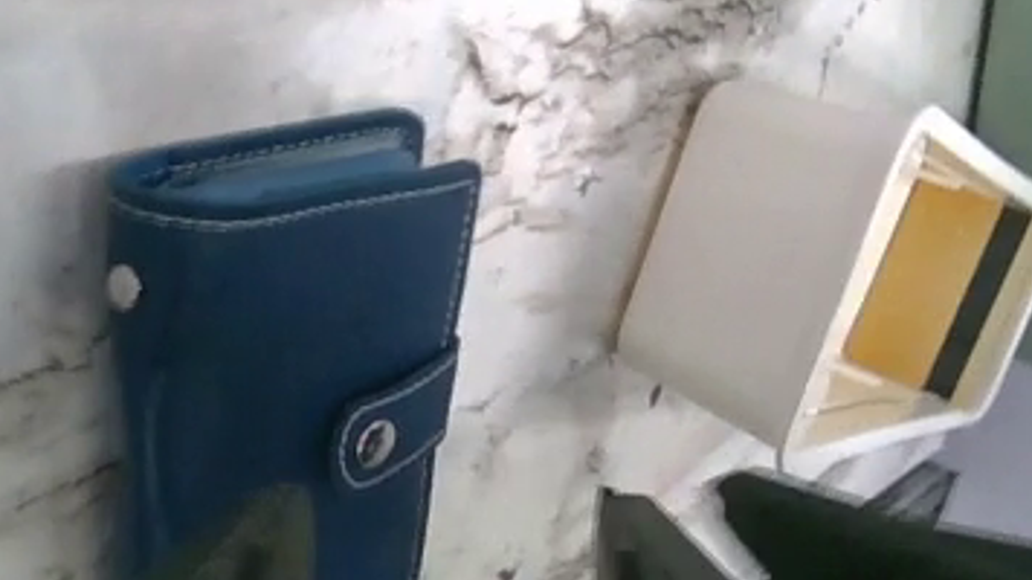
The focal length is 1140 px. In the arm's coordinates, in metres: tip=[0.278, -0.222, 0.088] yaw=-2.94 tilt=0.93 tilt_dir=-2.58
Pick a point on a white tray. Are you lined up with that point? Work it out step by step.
White tray: at (740, 245)
Spot straight below the gripper: (195, 380)
Offset right in the picture ≈ 0.161 m
Offset up in the picture ≈ -0.037 m, ignoring height (the point only appears above the landing spot because of the viewpoint)
Picture right, in the arm's axes = (cos(yaw), sin(yaw)) = (cos(-2.94), sin(-2.94)) = (-0.980, -0.200)
Picture up, in the arm's axes = (-sin(yaw), cos(yaw)) = (0.200, -0.980)
Move = offset right × picture right + offset up × picture up = 0.161 × (-0.980, -0.200) + (-0.037) × (0.200, -0.980) = (-0.165, 0.004) m
Target = tip + move = (0.278, -0.222) + (-0.165, 0.004) = (0.113, -0.218) m
Distance to move = √((-0.165)² + 0.004²) = 0.165 m
Lined up (within 0.02 m)? 0.165 ≥ 0.02, so no
